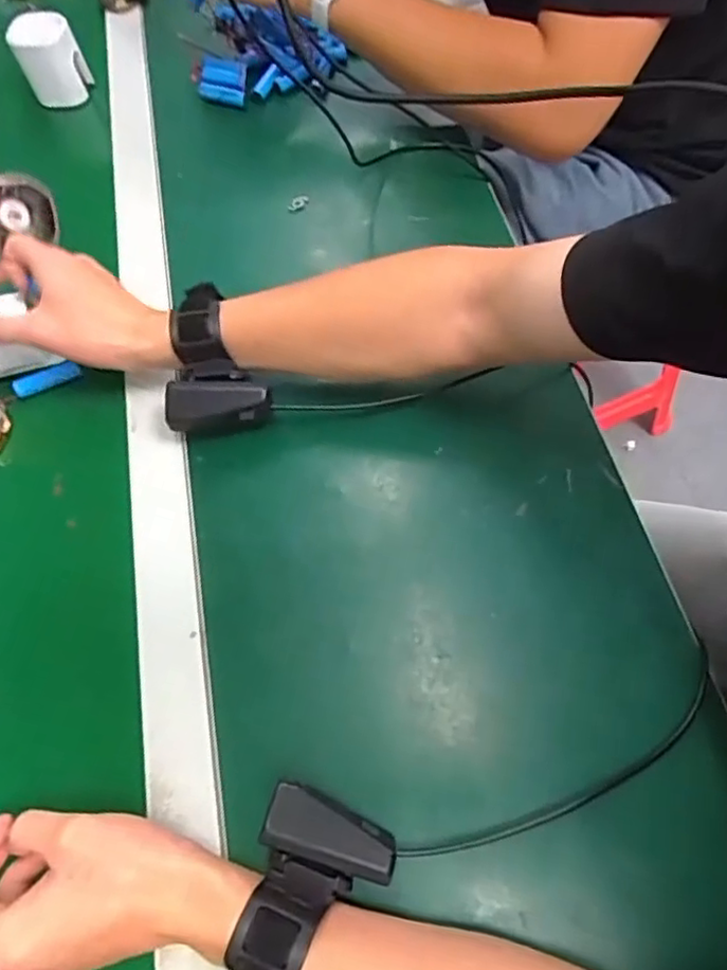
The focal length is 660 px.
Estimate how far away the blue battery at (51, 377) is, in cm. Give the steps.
Edge pixels: (12, 391), (81, 367)
True size ≈ 5.7 cm
Size in pixels = √((81 - 12)² + (391 - 367)²) = 73 px
Depth = focal length · true size / size in pixels = 660 · 5.7 / 73 = 51.5 cm
